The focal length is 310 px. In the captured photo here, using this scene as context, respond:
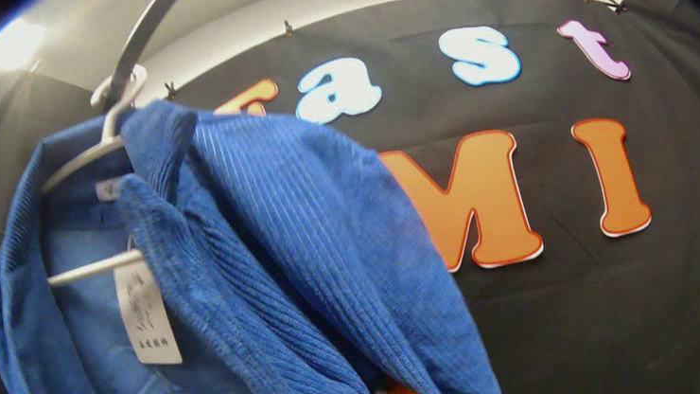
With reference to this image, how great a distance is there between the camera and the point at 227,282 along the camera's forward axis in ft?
0.362

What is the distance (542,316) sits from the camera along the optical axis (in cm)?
53.6

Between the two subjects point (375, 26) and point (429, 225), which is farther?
point (375, 26)

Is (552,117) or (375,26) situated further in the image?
(375,26)

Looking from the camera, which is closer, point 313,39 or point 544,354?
point 544,354

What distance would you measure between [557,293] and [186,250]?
71.8cm

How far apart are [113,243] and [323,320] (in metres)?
0.194

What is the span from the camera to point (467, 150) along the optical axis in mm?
668

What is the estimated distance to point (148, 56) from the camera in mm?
1542

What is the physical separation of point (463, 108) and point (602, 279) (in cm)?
57.7

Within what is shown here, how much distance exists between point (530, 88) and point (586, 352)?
29.95 inches

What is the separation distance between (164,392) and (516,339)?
0.684m

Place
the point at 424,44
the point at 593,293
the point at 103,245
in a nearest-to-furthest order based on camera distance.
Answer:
the point at 103,245 < the point at 593,293 < the point at 424,44

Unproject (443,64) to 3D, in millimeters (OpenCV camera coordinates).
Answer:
(246, -424, 741)

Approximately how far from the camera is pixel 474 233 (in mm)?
629

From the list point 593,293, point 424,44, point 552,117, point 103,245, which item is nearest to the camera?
point 103,245

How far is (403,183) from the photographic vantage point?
2.307 ft

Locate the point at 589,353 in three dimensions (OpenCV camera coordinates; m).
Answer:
(0.581, 0.389, 0.462)

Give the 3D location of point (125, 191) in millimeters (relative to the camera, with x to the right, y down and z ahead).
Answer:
(-96, -8, 105)

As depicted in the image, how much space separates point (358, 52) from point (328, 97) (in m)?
0.202

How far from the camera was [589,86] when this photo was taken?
59.2 centimetres

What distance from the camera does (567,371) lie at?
46.7 centimetres

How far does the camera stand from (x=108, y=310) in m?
0.173
